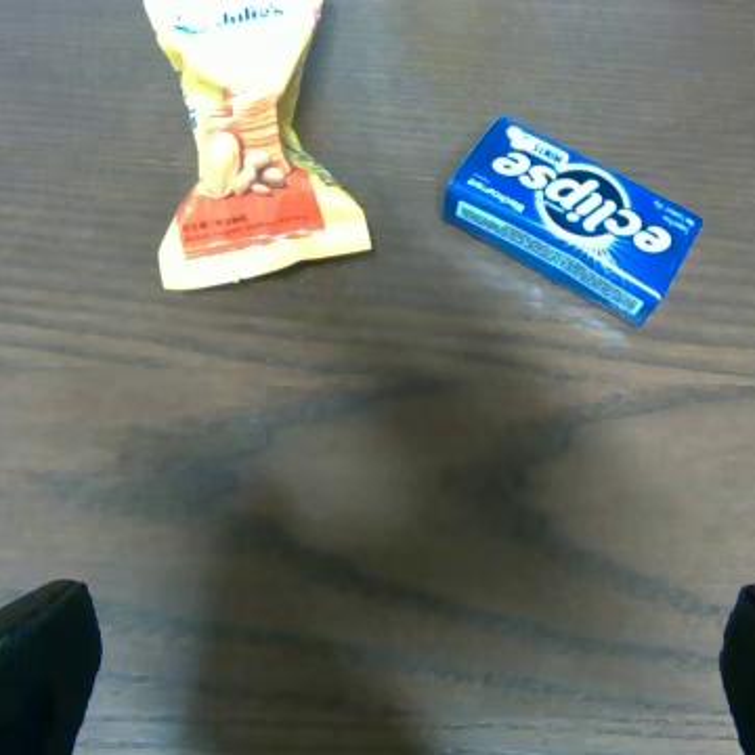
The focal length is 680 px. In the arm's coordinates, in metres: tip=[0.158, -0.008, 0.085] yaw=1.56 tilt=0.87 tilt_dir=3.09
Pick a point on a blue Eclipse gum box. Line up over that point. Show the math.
Blue Eclipse gum box: at (548, 206)
Spot straight below the gripper: (384, 645)
Gap right in the image: about 0.048 m
Gap up in the image: about 0.130 m
Image right, in the arm's axes = (cos(yaw), sin(yaw)) = (cos(1.56), sin(1.56)) = (0.011, 1.000)
Image up, in the arm's axes = (-sin(yaw), cos(yaw)) = (-1.000, 0.011)
Move = gap right * image right + gap up * image up = 0.048 * (0.011, 1.000) + 0.130 * (-1.000, 0.011) = (-0.129, 0.049) m
Target = tip + move = (0.158, -0.008) + (-0.129, 0.049) = (0.029, 0.041) m
Length of the move = sqrt((-0.129)^2 + 0.049^2) = 0.138 m
Lined up already (within 0.02 m)? 0.138 >= 0.02, so no
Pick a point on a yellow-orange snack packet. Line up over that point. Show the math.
Yellow-orange snack packet: at (267, 212)
Spot straight below the gripper: (384, 645)
Gap right in the image: about -0.039 m
Gap up in the image: about 0.124 m
Image right, in the arm's axes = (cos(yaw), sin(yaw)) = (cos(1.56), sin(1.56)) = (0.011, 1.000)
Image up, in the arm's axes = (-sin(yaw), cos(yaw)) = (-1.000, 0.011)
Move = gap right * image right + gap up * image up = -0.039 * (0.011, 1.000) + 0.124 * (-1.000, 0.011) = (-0.124, -0.038) m
Target = tip + move = (0.158, -0.008) + (-0.124, -0.038) = (0.034, -0.046) m
Length of the move = sqrt((-0.124)^2 + (-0.038)^2) = 0.130 m
Lined up already (within 0.02 m)? 0.130 >= 0.02, so no
